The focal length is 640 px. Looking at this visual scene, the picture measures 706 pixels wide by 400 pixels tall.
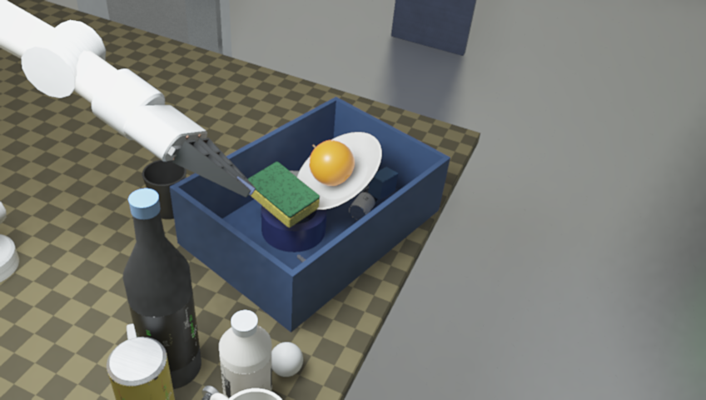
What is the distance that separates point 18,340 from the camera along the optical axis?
88.4cm

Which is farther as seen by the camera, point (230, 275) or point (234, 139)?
point (234, 139)

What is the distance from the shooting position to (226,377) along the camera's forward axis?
0.79m

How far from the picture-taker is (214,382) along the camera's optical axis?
33.79 inches

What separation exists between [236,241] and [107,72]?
0.29 m

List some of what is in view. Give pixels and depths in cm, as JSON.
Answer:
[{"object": "battery", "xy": [362, 204], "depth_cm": 110.4}, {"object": "sponge", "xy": [284, 194], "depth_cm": 99.8}, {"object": "ball", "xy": [286, 359], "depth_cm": 84.7}, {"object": "bottle", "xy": [246, 356], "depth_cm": 75.6}]

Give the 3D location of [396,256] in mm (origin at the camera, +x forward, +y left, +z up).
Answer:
(1066, -73, -94)

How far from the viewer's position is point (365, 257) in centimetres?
101.1

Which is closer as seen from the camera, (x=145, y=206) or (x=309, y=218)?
(x=145, y=206)

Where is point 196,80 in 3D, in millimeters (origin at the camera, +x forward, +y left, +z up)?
(1434, 351, 267)

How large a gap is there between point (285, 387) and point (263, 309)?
136 mm

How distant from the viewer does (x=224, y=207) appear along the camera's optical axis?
1.09 meters

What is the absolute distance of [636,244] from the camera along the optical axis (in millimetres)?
2198

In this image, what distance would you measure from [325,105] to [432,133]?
0.28 metres

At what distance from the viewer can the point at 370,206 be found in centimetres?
111.6

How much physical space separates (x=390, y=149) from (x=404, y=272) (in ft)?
0.79

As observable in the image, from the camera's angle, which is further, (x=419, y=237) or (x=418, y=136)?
(x=418, y=136)

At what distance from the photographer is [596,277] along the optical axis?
2.06 metres
